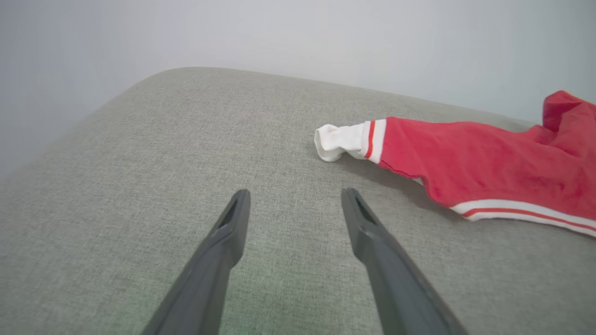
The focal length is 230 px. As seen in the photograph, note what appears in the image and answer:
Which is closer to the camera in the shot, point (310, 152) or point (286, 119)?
point (310, 152)

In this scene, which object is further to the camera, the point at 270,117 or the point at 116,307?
the point at 270,117

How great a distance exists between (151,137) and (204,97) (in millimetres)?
92

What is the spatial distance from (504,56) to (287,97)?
445 millimetres

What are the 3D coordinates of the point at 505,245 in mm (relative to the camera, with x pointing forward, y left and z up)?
(161, -154, -62)

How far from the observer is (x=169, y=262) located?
14.0 centimetres

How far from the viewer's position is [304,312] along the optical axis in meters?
0.13

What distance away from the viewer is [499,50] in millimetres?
417

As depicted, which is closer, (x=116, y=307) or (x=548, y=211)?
(x=116, y=307)

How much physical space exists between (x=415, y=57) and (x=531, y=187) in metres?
0.36

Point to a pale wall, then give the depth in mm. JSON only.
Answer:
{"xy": [298, 37], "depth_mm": 468}

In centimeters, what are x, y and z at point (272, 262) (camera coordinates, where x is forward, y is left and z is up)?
(14.6, 1.5, -6.5)

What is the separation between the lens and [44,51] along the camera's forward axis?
0.54m

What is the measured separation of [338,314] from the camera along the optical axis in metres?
0.13

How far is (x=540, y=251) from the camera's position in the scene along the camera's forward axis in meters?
0.16

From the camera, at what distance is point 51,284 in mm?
126

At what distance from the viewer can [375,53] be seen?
18.12 inches

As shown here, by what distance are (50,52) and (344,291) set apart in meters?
0.86
